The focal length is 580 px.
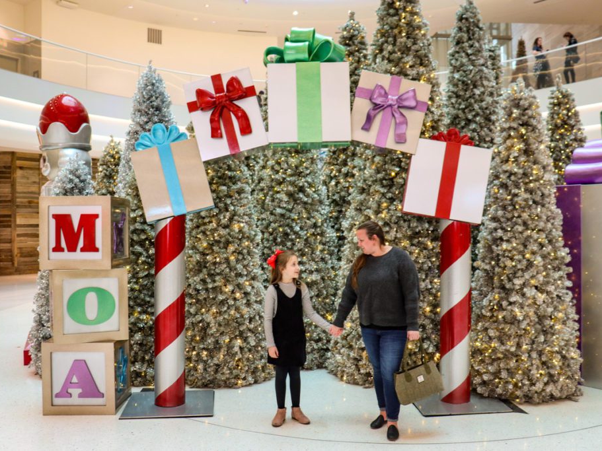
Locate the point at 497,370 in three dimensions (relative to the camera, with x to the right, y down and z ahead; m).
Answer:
(1.55, 1.15, 4.59)

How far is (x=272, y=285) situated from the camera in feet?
13.1

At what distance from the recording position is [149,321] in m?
5.13

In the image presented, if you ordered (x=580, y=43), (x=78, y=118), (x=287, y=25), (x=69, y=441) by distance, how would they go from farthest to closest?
1. (x=287, y=25)
2. (x=580, y=43)
3. (x=78, y=118)
4. (x=69, y=441)

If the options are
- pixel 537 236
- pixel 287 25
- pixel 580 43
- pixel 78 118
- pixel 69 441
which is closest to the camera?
pixel 69 441

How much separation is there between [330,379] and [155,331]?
1767 mm

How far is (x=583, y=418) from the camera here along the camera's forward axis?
4.17m

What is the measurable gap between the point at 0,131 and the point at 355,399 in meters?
10.4

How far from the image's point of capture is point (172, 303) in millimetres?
4392

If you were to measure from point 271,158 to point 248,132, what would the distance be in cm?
154

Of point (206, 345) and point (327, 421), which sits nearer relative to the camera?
point (327, 421)

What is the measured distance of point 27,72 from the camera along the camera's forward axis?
39.9 ft

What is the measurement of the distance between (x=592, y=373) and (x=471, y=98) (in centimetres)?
307

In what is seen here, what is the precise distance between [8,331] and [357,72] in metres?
5.62

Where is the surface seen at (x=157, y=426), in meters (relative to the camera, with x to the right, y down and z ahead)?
(-1.00, 1.40, 4.03)

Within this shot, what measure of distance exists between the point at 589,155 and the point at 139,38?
16309 mm

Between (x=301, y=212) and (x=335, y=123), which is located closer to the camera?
(x=335, y=123)

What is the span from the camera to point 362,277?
3905 millimetres

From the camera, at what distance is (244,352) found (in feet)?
16.6

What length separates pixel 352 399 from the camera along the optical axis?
473 cm

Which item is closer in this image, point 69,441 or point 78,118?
point 69,441

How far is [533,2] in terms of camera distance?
1590cm

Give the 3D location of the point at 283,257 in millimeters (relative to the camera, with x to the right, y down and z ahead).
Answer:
(-119, 220, 4010)
